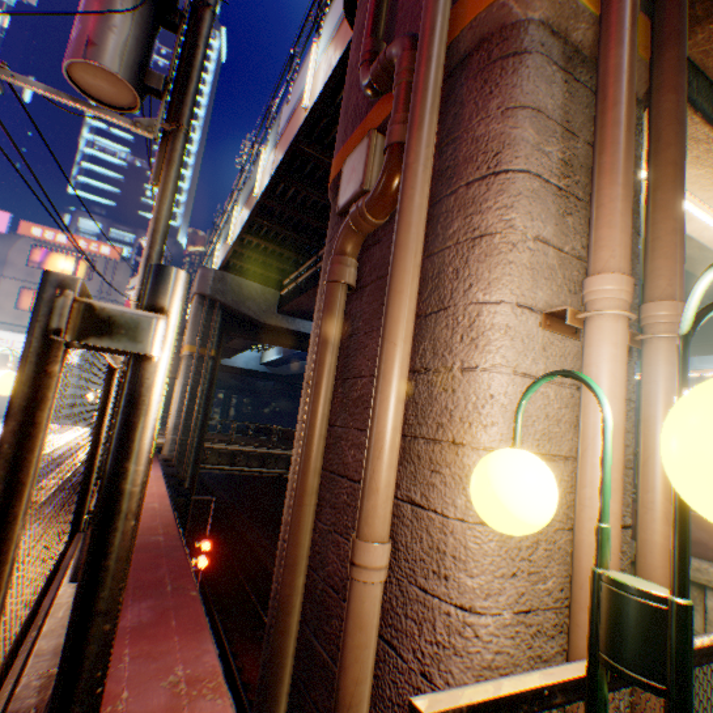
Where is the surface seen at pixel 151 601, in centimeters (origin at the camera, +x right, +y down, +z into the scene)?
(-105, 126, 218)

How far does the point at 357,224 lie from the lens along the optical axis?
129 inches

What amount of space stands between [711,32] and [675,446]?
21.7 ft

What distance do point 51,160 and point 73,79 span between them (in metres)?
63.7

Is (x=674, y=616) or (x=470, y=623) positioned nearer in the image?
(x=674, y=616)

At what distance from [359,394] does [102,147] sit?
6894cm

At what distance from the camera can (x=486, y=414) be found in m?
2.18

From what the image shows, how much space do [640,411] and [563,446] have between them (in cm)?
49

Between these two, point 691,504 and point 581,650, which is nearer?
point 691,504

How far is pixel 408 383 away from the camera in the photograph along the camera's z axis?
2718 mm

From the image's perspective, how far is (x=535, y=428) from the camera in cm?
223

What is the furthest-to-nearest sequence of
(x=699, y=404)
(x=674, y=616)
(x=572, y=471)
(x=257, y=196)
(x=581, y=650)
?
1. (x=257, y=196)
2. (x=572, y=471)
3. (x=581, y=650)
4. (x=674, y=616)
5. (x=699, y=404)

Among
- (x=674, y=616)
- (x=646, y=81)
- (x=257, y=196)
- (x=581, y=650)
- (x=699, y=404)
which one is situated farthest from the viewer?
(x=257, y=196)

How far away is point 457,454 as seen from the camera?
223 cm

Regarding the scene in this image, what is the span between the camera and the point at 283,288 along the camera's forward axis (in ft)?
77.4

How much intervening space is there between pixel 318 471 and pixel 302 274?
1770cm

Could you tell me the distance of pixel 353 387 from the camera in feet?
11.3

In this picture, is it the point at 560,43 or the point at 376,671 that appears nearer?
the point at 376,671

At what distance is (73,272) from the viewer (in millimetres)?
30668

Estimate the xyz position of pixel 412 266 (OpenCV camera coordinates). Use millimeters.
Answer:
(338, -535, 2478)

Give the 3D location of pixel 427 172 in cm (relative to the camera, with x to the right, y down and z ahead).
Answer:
(44, -114, 259)

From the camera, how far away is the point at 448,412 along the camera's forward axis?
233 cm

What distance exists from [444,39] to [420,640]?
3.63 m
